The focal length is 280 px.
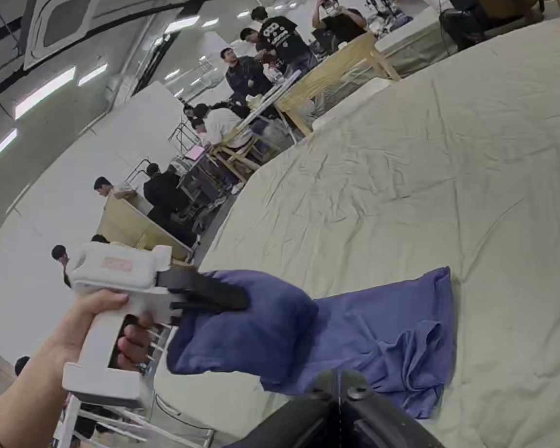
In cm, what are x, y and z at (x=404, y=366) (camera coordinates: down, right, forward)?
(15.5, 13.0, 25.0)

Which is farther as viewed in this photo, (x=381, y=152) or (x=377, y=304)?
(x=381, y=152)

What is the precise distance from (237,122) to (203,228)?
1589 mm

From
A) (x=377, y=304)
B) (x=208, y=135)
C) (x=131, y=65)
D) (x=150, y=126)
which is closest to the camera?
(x=377, y=304)

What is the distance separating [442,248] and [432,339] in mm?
141

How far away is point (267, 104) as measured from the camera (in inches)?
68.60

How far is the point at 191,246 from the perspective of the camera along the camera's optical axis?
12.381ft

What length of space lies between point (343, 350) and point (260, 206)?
76.5 centimetres

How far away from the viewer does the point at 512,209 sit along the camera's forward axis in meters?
0.278

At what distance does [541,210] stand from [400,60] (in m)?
1.859

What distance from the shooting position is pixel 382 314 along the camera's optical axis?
331mm

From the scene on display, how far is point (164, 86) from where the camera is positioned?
6305mm

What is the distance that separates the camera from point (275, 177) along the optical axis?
1.158 m

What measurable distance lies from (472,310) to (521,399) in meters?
0.120

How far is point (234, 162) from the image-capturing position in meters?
3.732

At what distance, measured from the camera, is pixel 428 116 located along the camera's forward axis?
590 millimetres

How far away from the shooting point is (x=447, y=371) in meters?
0.219

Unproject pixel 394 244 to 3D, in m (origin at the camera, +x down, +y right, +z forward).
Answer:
(0.032, 0.183, 0.413)

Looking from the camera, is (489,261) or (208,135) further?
(208,135)

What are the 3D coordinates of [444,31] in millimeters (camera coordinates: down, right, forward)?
(-1377, 1014, 1368)

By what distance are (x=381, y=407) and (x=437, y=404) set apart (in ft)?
0.755

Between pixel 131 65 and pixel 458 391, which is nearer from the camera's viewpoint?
pixel 458 391

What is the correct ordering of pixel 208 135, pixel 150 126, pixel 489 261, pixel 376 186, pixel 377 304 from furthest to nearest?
pixel 150 126
pixel 208 135
pixel 376 186
pixel 377 304
pixel 489 261
